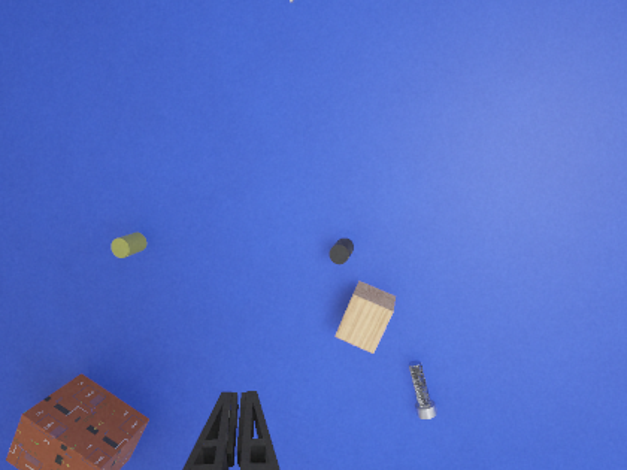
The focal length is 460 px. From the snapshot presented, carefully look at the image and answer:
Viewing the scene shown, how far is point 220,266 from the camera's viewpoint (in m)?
0.452

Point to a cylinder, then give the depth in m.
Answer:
(129,245), 0.435 m

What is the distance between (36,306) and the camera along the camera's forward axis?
20.11 inches

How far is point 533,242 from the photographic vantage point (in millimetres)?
388

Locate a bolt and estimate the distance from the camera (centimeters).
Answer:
(421, 393), 41.6 centimeters

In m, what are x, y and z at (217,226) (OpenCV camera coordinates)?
(-0.094, -0.007, 0.444)

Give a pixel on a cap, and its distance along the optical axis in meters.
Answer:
(341, 251), 0.391 meters

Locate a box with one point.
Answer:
[76, 440]

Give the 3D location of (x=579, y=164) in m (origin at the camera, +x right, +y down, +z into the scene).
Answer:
(0.200, -0.051, 0.372)

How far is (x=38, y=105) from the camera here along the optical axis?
1.513ft

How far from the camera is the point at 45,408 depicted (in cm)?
45.0

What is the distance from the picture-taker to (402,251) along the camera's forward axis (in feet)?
1.351

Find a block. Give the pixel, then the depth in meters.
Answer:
(366,317), 0.384 meters

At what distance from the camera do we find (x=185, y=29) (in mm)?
416

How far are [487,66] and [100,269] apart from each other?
40.8 cm

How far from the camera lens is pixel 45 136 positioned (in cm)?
46.6
